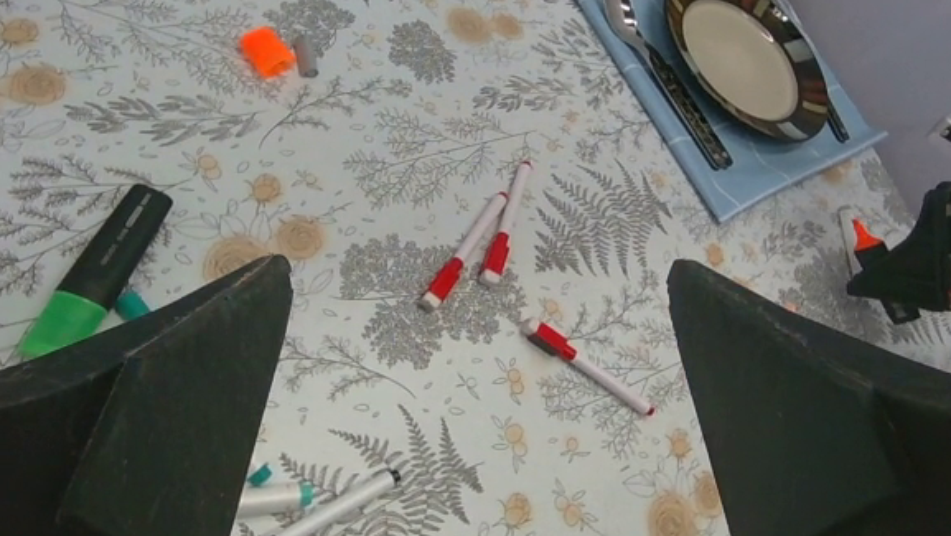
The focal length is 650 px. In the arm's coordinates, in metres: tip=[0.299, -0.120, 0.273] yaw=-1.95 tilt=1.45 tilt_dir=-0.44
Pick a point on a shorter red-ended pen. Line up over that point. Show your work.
Shorter red-ended pen: pixel (539, 332)
Spot straight below the gripper: (274, 453)
Gap right in the image: about 0.156 m
Gap up in the image: about 0.088 m
Image right, in the arm's axes = (cos(yaw), sin(yaw)) = (cos(-1.95), sin(-1.95)) = (-0.370, -0.929)
Image up, in the arm's axes = (-sin(yaw), cos(yaw)) = (0.929, -0.370)
Move = gap right * image right + gap up * image up = 0.156 * (-0.370, -0.929) + 0.088 * (0.929, -0.370) = (0.024, -0.177) m
Goal = tip + move = (0.299, -0.120) + (0.024, -0.177) = (0.323, -0.297) m
Length of the move = sqrt(0.024^2 + (-0.177)^2) = 0.179 m
Lined up before moving (within 0.02 m)? 0.179 >= 0.02, so no
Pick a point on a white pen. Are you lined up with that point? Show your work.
White pen: pixel (386, 480)
Spot straight below the gripper: (274, 453)
Gap right in the image: about 0.061 m
Gap up in the image: about -0.010 m
Image right, in the arm's axes = (cos(yaw), sin(yaw)) = (cos(-1.95), sin(-1.95)) = (-0.370, -0.929)
Image up, in the arm's axes = (-sin(yaw), cos(yaw)) = (0.929, -0.370)
Move = gap right * image right + gap up * image up = 0.061 * (-0.370, -0.929) + (-0.010) * (0.929, -0.370) = (-0.032, -0.053) m
Goal = tip + move = (0.299, -0.120) + (-0.032, -0.053) = (0.267, -0.173) m
Length of the move = sqrt((-0.032)^2 + (-0.053)^2) = 0.062 m
Lined up (within 0.02 m)? 0.062 >= 0.02, so no
